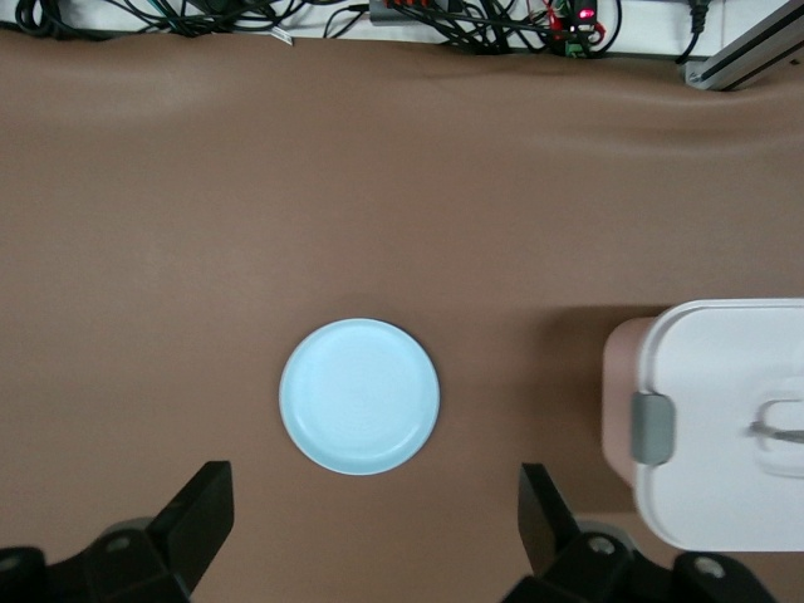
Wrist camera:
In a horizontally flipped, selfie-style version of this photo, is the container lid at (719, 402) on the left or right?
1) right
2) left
2)

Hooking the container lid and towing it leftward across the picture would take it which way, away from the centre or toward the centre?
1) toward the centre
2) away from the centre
1)

